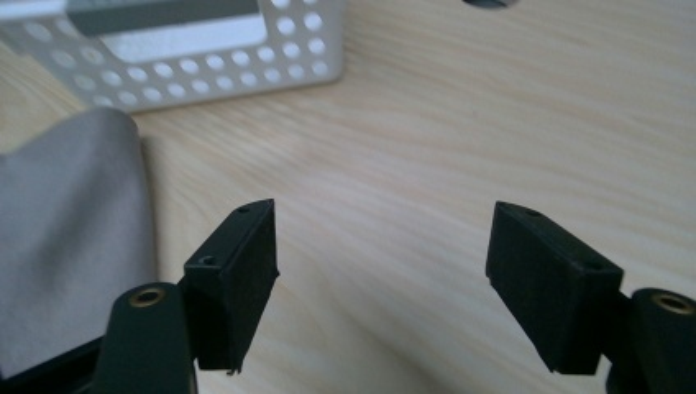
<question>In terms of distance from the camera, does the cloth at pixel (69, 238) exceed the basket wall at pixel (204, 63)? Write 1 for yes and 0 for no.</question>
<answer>0</answer>
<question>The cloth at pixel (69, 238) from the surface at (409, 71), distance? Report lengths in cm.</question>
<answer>20.2 cm</answer>
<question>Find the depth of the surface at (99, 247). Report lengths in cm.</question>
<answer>15.5 cm</answer>
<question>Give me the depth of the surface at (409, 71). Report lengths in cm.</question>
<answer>22.7 cm</answer>
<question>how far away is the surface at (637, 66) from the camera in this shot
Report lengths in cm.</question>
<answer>22.0 cm</answer>
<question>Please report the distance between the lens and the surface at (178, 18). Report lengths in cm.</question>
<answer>16.6 cm</answer>
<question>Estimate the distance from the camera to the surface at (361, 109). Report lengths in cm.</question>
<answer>21.2 cm</answer>
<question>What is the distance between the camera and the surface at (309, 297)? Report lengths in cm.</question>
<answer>15.6 cm</answer>
